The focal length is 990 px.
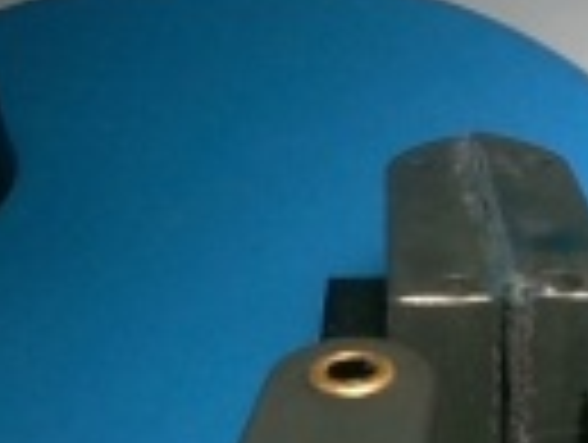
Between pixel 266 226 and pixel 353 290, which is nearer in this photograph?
pixel 353 290

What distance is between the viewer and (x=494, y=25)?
0.154m

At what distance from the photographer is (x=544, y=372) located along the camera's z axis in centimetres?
7.8

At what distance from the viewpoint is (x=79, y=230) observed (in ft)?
0.424

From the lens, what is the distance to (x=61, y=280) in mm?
124

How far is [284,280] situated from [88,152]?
36mm

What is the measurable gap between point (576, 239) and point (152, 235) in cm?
5.9

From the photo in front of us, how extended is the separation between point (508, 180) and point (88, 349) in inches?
2.04

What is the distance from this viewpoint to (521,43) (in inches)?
5.94

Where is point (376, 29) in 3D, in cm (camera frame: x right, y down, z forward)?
(1.3, -2.9, 15.3)

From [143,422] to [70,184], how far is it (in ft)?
0.128

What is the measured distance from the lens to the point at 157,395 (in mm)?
112

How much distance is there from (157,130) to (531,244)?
7.0cm

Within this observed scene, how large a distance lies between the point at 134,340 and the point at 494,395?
0.169ft

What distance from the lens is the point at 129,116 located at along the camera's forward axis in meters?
0.144

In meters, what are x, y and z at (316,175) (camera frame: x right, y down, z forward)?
(0.003, -0.006, 0.133)

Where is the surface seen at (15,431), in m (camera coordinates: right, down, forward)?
(-0.030, 0.023, 0.110)

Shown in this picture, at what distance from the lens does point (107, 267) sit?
125mm

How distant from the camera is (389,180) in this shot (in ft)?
0.335

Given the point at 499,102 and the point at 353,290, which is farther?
the point at 499,102
